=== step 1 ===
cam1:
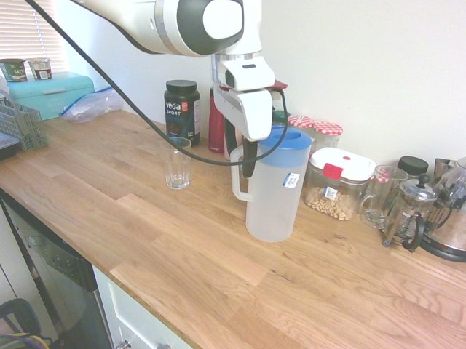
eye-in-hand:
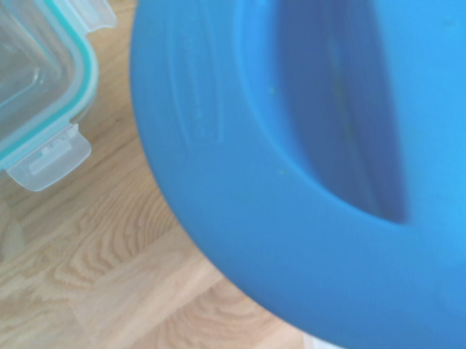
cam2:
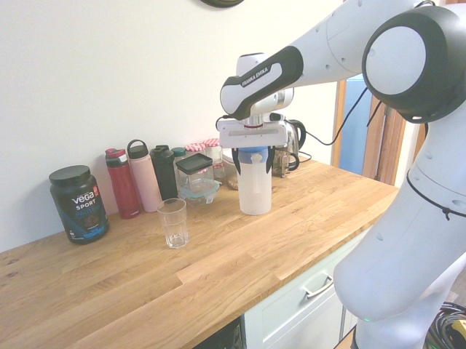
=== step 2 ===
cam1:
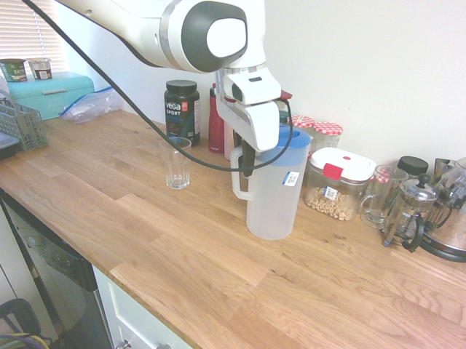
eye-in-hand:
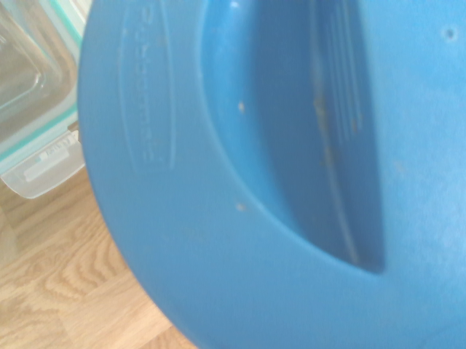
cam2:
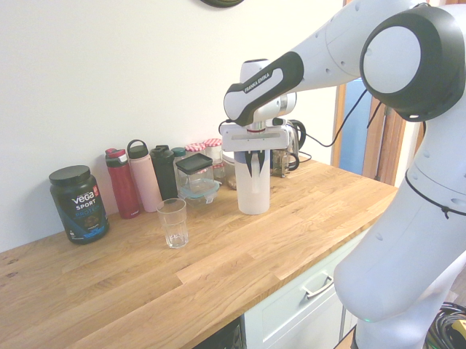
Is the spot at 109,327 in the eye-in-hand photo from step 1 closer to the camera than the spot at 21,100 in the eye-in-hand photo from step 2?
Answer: No
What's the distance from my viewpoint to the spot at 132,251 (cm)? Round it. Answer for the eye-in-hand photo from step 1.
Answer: 33 centimeters
